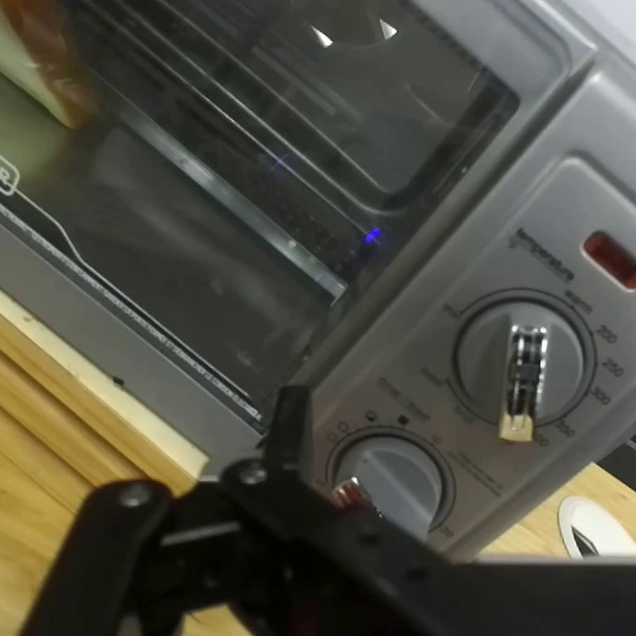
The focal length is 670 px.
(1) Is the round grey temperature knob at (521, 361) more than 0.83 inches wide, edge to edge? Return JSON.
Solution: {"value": true}
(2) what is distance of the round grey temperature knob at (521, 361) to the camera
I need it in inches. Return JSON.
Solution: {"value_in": 7.3}
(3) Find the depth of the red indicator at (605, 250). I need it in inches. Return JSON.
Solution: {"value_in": 7.3}
